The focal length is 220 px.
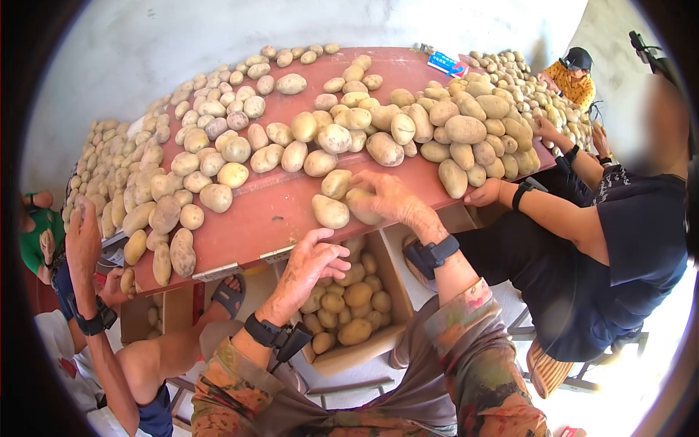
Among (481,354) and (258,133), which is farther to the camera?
(258,133)

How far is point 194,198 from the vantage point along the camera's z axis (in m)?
0.385

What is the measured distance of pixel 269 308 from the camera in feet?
0.856

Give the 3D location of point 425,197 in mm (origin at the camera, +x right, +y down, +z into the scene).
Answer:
(137, -35, 467)

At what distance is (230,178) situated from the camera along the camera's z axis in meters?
0.385

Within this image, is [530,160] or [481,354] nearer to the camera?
[481,354]

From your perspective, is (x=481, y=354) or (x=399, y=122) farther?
(x=399, y=122)

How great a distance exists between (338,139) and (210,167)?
265 millimetres

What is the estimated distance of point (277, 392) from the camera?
247mm

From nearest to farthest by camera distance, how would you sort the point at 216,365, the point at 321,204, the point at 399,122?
the point at 216,365 < the point at 321,204 < the point at 399,122

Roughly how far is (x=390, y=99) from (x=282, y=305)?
1.793 ft

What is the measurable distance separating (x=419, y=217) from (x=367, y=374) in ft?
2.018

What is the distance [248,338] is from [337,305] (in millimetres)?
314

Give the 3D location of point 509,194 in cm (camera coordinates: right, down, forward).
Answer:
(34.4, -4.4, 43.9)

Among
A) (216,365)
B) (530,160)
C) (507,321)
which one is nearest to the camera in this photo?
(216,365)

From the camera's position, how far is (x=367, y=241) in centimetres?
67.2

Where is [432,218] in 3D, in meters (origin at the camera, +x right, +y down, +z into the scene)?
(0.101, 0.007, 0.306)

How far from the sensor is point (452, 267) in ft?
0.922

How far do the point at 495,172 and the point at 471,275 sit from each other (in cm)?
31.8

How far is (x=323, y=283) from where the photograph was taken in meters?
0.568

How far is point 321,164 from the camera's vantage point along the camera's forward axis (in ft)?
1.340

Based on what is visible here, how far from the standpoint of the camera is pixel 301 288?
0.282 m

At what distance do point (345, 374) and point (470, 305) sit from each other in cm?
54.3
